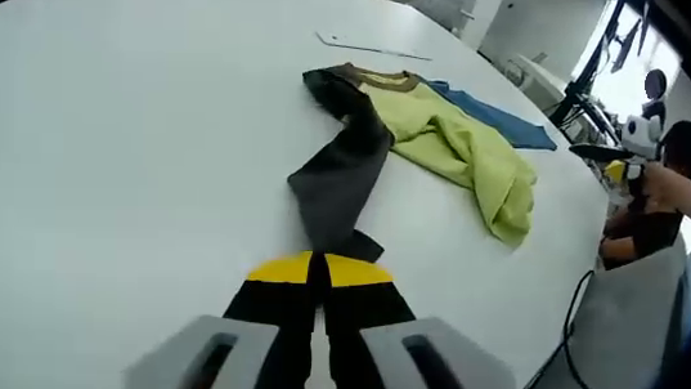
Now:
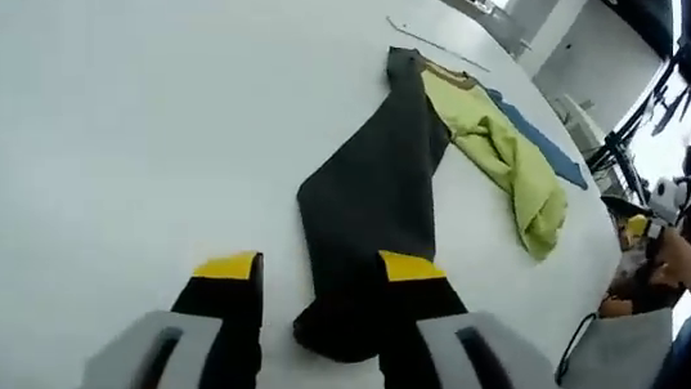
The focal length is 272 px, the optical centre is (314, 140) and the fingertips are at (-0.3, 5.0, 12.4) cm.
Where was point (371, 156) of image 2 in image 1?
[312, 189]
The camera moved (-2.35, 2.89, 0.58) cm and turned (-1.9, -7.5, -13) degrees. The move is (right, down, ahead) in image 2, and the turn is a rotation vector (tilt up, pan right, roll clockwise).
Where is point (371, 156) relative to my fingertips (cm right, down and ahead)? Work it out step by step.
Match in image 1: (312, 189)
Lens distortion: small
With the camera's turn undone = (312, 189) rotated by (1.9, 7.5, 13) degrees = (337, 182)
Shift in x = 337 − 371 = -34 px
Pixels from centre = 337 − 314 = 23 px
Depth = (focal length × move right − pixels from centre × move ahead) / shift = (272 × (-2.35) − 23 × 0.58) / (-34) = (-639.2 − 13.34) / (-34) = -652.54 / (-34) = 19.2 cm
Right of the camera = (x − centre x) × depth / focal length = (371 − 314) × 19.2 / 272 = 4.0 cm
Down from the camera = (y − centre y) × depth / focal length = (156 − 140) × 19.2 / 272 = 1.1 cm
Offset = (right, down, depth) − fingertips = (4.0, 1.1, 19.2) − (-0.3, 5.0, 12.4) = (4.3, -3.9, 6.8) cm
If I closed now, would that point be between the fingertips? no
